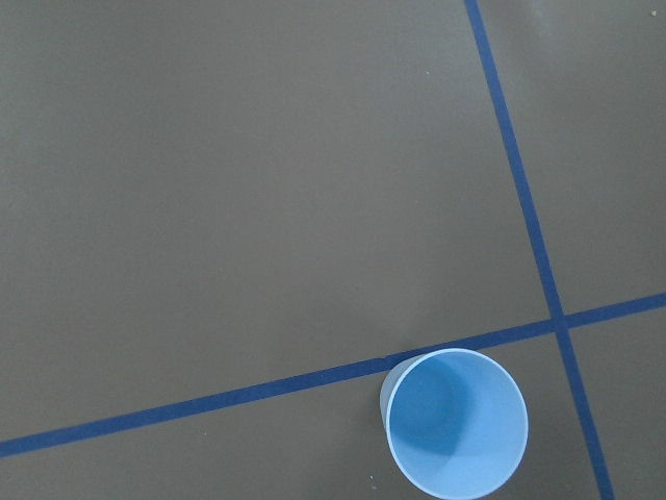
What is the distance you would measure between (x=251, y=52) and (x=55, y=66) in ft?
0.473

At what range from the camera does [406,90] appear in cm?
36.9

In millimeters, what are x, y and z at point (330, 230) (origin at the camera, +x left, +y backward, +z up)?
(2, -351, 15)

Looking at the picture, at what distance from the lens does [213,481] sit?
32.4cm

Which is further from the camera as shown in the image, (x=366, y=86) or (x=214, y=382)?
(x=366, y=86)

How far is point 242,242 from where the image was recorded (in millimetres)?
346

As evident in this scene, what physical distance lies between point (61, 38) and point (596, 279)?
1.433ft

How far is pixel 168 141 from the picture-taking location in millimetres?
353

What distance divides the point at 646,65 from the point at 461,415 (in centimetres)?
31.2

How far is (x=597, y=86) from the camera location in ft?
1.241

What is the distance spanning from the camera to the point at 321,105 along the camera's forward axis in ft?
1.192

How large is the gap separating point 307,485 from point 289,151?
9.25 inches

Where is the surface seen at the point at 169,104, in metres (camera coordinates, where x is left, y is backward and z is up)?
(0.121, -0.357, 0.109)

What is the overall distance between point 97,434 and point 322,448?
0.496ft

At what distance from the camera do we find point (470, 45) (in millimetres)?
377

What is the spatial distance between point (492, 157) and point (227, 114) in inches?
7.94

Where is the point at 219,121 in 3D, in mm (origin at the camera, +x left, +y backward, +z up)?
(84, -357, 97)

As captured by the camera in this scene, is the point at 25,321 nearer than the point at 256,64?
Yes

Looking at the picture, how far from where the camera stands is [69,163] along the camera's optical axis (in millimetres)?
347

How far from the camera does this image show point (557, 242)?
36.0 centimetres
